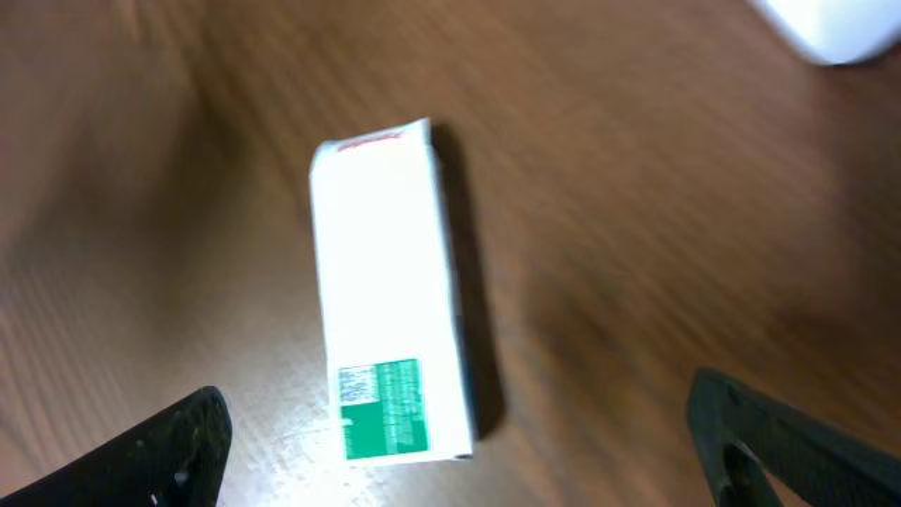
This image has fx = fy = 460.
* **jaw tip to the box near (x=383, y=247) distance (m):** 0.097
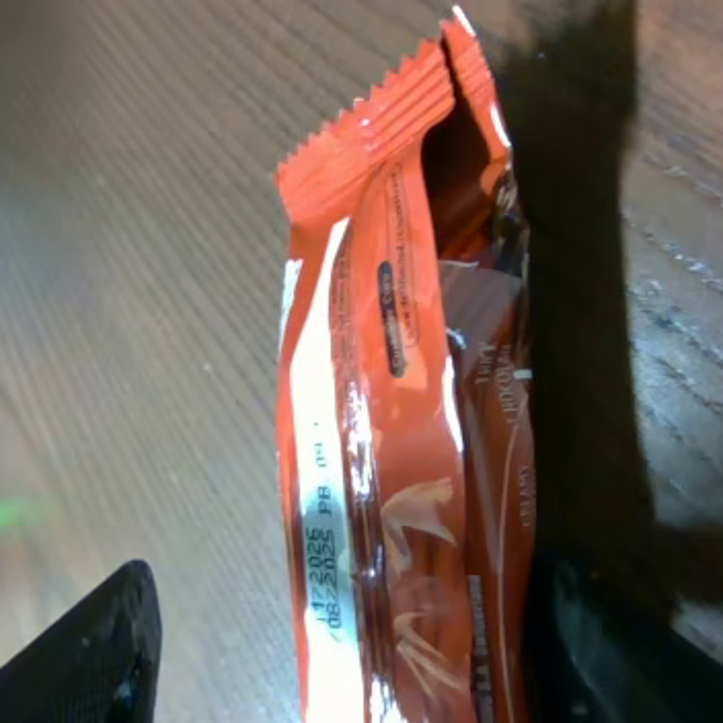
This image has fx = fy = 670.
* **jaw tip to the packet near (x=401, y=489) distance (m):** 0.026
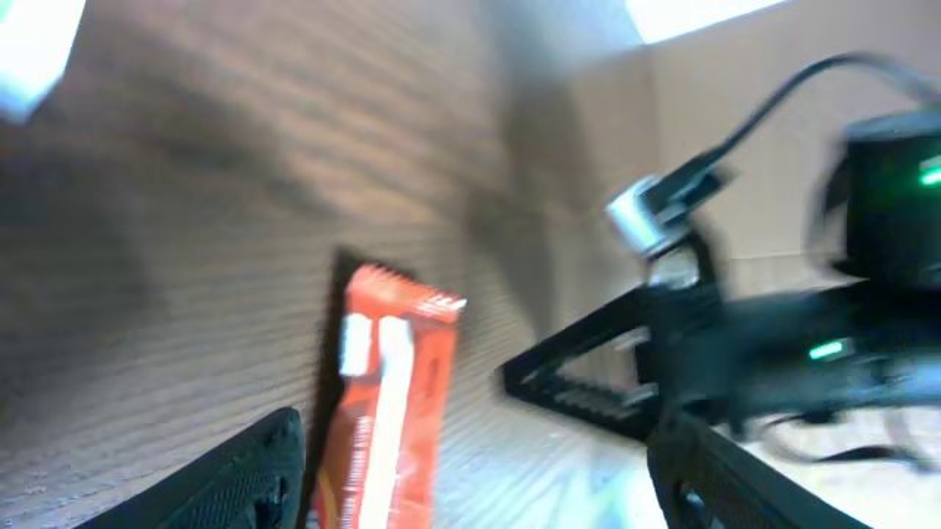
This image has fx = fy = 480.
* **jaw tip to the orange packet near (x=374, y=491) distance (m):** 0.083
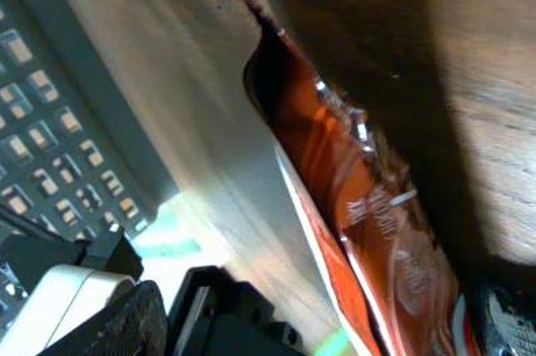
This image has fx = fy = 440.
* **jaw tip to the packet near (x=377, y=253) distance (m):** 0.022
